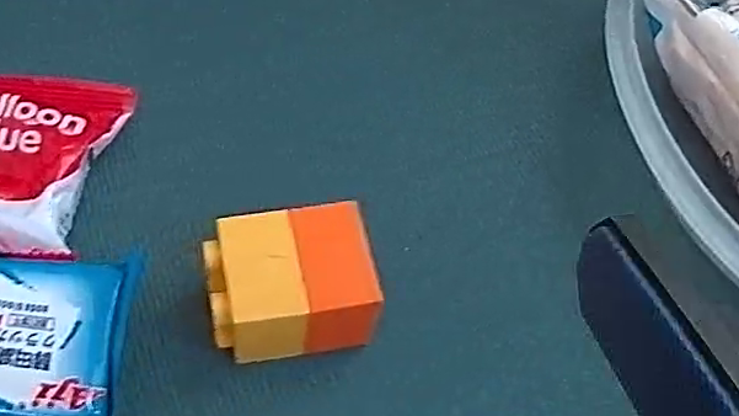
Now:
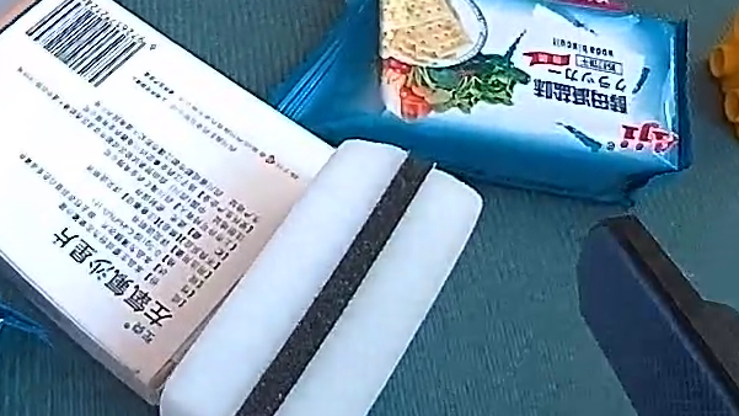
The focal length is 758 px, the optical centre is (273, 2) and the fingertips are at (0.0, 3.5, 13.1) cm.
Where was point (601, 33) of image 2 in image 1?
[40, 289]
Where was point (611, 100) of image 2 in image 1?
[35, 358]
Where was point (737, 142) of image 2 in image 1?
[231, 364]
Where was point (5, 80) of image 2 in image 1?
out of view
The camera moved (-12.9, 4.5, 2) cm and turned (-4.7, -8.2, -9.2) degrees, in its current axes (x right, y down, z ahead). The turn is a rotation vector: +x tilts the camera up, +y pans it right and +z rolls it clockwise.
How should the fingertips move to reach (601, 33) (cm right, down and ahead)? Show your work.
In image 1: (40, 289)
Lens distortion: too large to triangulate
Estimated depth ~ 18.1 cm
Right of the camera ~ 8.4 cm
Down from the camera ~ 0.8 cm
From the fingertips = (right, down, depth) - fingertips = (8.4, 0.8, 18.1) - (0.0, 3.5, 13.1) = (8.4, -2.7, 5.0) cm
Would closing now pinch that exact spot? no
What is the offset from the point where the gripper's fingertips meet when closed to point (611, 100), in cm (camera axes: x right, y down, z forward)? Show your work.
In image 1: (35, 358)
Lens distortion: too large to triangulate
Estimated depth ~ 16.8 cm
Right of the camera ~ 8.1 cm
Down from the camera ~ 2.3 cm
From the fingertips = (right, down, depth) - fingertips = (8.1, 2.3, 16.8) - (0.0, 3.5, 13.1) = (8.1, -1.2, 3.7) cm
Would closing now pinch that exact spot? no
